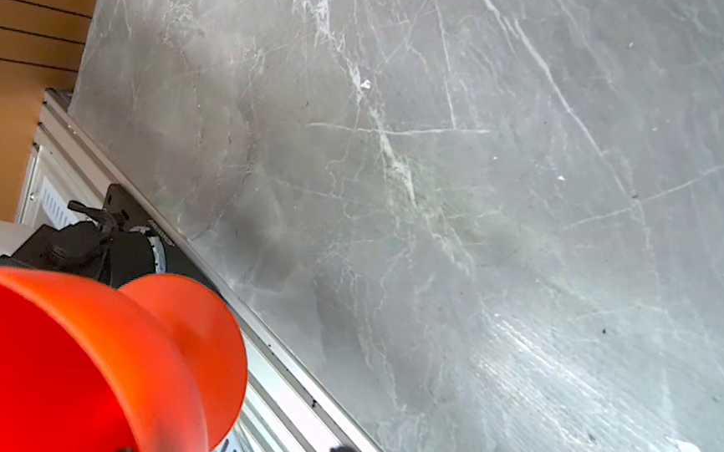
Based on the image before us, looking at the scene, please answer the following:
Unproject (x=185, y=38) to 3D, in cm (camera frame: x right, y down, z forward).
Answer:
(-17.0, -16.9, 50.5)

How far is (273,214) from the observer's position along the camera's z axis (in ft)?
1.479

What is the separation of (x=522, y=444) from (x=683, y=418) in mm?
78

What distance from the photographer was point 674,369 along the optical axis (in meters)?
0.314

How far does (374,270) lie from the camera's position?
40.2 centimetres

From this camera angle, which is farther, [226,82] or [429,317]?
[226,82]

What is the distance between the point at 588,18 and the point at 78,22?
0.604 m

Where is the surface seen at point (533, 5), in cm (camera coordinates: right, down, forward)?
(9.3, -11.8, 33.5)

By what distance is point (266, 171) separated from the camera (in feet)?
1.487

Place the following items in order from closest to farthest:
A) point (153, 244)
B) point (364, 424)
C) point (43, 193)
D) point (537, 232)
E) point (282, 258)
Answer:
1. point (537, 232)
2. point (364, 424)
3. point (282, 258)
4. point (153, 244)
5. point (43, 193)

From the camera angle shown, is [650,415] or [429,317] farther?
[429,317]

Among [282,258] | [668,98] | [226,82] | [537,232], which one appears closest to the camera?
[668,98]

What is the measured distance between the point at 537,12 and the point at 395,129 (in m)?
0.105

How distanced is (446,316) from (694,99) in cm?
16.7

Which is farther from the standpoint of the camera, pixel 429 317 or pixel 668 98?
pixel 429 317

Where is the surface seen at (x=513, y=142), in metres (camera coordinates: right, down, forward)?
(0.082, -0.047, 0.347)

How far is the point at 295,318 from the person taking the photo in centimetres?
44.3

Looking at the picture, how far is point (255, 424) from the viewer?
18.64 inches

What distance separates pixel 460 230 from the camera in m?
0.367

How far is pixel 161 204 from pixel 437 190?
0.960ft

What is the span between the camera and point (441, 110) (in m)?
0.369

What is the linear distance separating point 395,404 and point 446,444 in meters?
0.037

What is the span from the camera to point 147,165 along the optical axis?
0.547 meters
